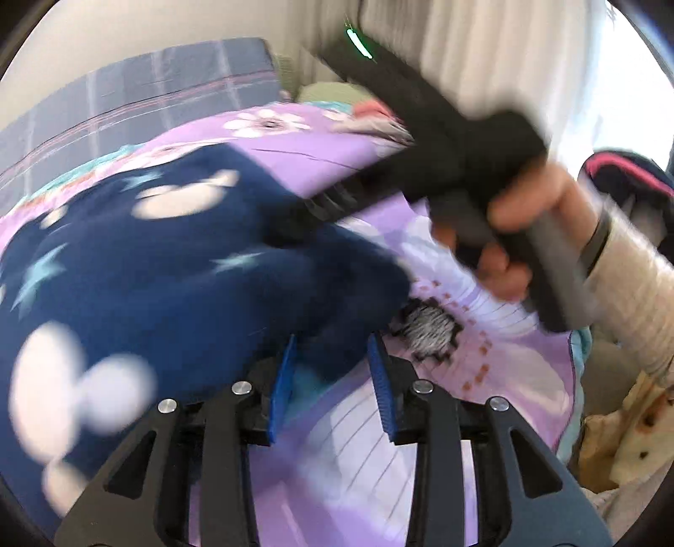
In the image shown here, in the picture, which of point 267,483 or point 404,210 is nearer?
point 267,483

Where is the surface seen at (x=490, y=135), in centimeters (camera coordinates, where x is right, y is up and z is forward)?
(6.0, 5.3, 7.5)

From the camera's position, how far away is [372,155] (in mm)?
338

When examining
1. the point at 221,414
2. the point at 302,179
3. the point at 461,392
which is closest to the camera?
the point at 221,414

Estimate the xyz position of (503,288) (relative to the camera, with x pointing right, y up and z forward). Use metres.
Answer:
(0.092, -0.008, 0.119)

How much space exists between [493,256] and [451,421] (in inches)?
3.50

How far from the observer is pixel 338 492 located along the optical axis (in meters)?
0.09

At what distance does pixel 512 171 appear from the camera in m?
0.08

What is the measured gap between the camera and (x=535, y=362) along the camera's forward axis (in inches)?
5.77

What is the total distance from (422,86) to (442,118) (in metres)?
0.02

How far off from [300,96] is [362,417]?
1.38m

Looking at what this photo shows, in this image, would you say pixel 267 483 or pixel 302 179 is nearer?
pixel 267 483

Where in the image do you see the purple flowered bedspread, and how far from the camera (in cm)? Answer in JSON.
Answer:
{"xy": [497, 379], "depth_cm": 14.0}

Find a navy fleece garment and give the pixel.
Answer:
[139,269]

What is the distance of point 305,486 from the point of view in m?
0.09

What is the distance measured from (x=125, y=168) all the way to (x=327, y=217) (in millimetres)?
428

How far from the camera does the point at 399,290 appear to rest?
15.8 centimetres

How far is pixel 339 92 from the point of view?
3.204 ft

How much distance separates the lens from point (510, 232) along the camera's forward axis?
105 mm

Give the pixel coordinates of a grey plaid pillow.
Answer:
(139, 105)
